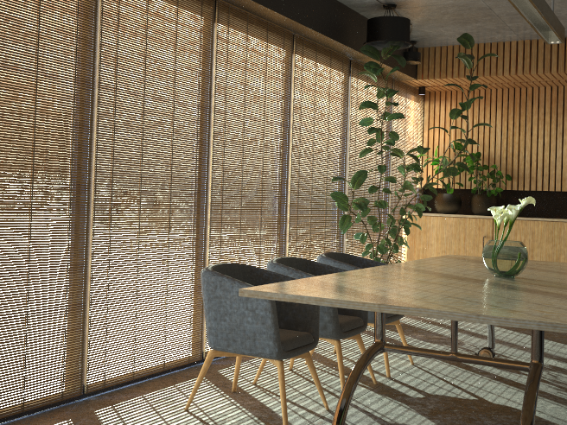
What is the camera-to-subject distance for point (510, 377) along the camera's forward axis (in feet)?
21.4

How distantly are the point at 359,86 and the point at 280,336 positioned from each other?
196 inches

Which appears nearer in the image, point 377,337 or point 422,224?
point 377,337

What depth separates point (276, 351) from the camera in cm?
471

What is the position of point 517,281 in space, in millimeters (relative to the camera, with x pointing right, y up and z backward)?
(1480, -433, -5006)

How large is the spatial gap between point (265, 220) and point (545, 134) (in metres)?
5.20

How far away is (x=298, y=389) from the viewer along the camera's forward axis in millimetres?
5728

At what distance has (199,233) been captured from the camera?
629 centimetres

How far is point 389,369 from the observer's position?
629 centimetres

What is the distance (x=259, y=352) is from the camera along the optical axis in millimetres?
4760

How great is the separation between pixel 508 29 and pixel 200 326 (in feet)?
17.6

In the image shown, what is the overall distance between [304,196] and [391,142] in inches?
47.8

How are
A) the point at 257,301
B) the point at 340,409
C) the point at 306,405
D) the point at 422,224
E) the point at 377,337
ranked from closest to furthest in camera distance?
the point at 340,409
the point at 377,337
the point at 257,301
the point at 306,405
the point at 422,224

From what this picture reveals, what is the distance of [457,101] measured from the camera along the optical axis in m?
11.3

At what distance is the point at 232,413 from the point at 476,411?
1.68m

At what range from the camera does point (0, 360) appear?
446 cm

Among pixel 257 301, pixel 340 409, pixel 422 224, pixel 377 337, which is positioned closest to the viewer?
pixel 340 409

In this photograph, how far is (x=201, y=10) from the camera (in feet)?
20.3

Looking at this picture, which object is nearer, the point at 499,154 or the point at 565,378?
the point at 565,378

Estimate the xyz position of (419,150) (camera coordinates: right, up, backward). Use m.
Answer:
(1.64, 0.75, -9.36)

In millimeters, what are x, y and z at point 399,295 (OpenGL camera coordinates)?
(584, -420, -3943)

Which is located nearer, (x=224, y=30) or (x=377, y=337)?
(x=377, y=337)

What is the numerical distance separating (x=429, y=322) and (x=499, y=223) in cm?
423
